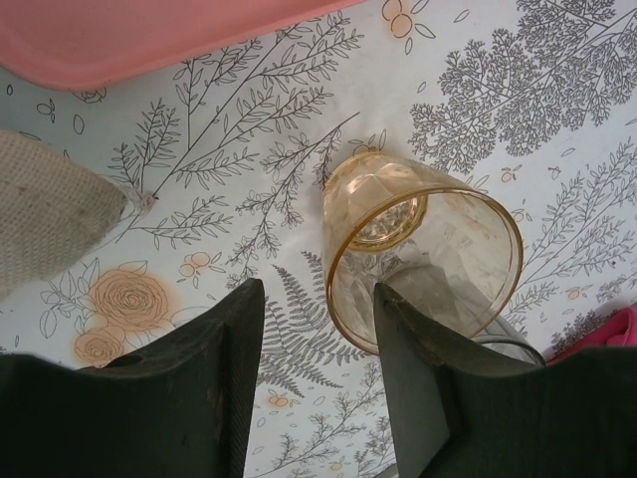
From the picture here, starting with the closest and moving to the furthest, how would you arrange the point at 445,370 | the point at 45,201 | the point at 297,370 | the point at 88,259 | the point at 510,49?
the point at 445,370 < the point at 45,201 < the point at 510,49 < the point at 88,259 < the point at 297,370

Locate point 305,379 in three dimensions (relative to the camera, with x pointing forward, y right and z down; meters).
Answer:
(0.265, -0.007, 0.096)

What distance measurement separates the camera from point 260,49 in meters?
0.168

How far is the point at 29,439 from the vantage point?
1.31 inches

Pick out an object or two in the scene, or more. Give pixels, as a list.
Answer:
- amber glass (418, 254)

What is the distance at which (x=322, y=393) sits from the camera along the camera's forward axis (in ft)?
0.900

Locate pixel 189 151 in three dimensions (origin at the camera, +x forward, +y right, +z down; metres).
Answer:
(0.184, -0.059, -0.042)

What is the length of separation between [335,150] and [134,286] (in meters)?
0.132

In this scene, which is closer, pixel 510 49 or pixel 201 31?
pixel 201 31

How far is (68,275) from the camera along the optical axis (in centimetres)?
20.5

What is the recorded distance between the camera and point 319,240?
0.707 feet

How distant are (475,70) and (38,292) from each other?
0.251m

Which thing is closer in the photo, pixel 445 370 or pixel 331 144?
pixel 445 370

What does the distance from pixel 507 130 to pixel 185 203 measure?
0.553 feet

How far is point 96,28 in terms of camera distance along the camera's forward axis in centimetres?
15.3

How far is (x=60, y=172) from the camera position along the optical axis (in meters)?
0.114

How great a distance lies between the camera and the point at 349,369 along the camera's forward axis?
26.7cm

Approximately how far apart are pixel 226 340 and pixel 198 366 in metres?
0.020
